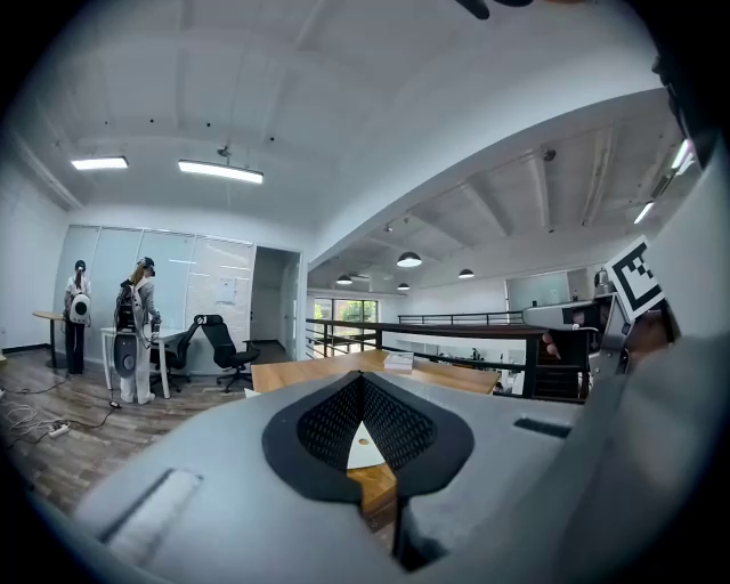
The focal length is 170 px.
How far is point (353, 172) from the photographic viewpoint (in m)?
2.40

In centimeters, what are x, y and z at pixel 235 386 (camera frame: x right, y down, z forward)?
(-179.9, 139.8, 192.7)

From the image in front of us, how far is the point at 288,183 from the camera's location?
2.92 m

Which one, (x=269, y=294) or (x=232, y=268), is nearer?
(x=232, y=268)

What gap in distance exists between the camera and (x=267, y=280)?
548.0cm

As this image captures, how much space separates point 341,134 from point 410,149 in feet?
4.45

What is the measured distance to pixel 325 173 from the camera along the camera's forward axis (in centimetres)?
281.4

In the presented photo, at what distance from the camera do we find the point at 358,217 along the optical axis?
6.752 ft

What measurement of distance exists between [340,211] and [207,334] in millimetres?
2715

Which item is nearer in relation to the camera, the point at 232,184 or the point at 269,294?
the point at 232,184

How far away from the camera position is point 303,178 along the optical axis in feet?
9.42

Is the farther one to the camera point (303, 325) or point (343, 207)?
point (303, 325)

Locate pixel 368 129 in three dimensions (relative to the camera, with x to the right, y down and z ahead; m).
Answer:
(0.101, -2.292, 1.952)

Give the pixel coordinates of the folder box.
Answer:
[362, 447]

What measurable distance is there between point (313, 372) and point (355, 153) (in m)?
3.02

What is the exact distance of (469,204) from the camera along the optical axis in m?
3.51

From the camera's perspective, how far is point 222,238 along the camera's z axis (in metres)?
2.50

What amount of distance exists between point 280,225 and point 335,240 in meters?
1.50
